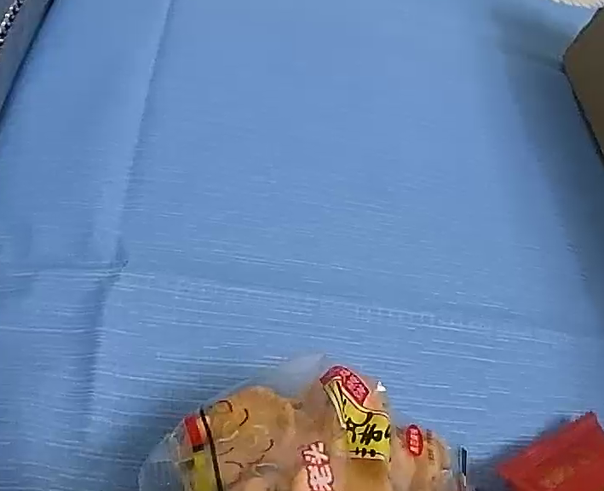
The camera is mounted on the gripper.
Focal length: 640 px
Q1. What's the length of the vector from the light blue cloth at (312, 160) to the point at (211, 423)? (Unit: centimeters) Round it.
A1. 15 centimetres.

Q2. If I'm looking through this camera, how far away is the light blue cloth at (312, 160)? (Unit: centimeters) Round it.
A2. 26 centimetres.

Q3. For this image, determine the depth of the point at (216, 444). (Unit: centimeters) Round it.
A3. 13 centimetres.

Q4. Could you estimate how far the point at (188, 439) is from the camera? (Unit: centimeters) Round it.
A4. 13 centimetres.

